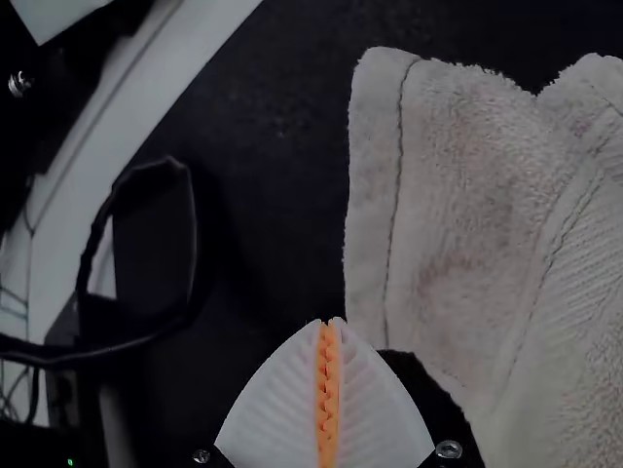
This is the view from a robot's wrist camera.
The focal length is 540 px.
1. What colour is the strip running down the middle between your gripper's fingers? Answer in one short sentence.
The strip is orange.
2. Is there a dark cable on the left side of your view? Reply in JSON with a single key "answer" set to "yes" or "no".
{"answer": "yes"}
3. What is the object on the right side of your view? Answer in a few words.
A folded towel.
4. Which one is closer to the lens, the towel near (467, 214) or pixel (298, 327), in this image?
the towel near (467, 214)
